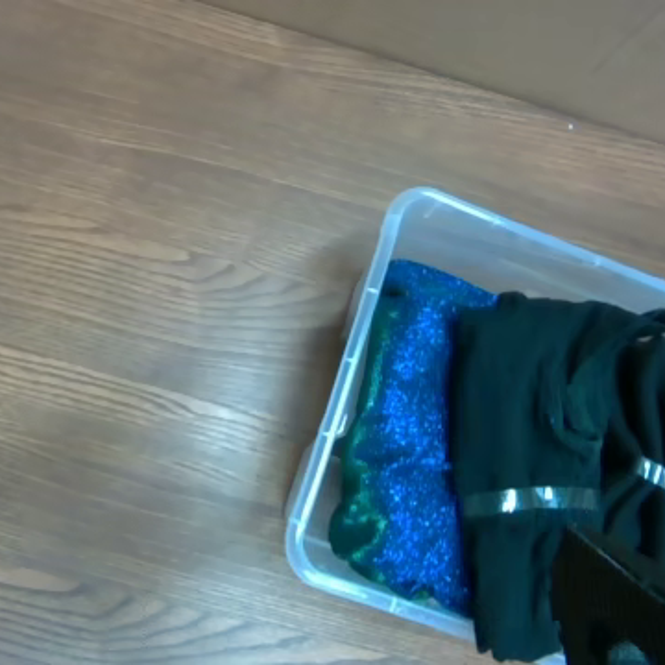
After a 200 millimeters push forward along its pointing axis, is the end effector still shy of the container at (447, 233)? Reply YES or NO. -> YES
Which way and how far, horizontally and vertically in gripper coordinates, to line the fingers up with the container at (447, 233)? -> Right: 140 millimeters, down: 57 millimeters
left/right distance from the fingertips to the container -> Right: 140 millimeters
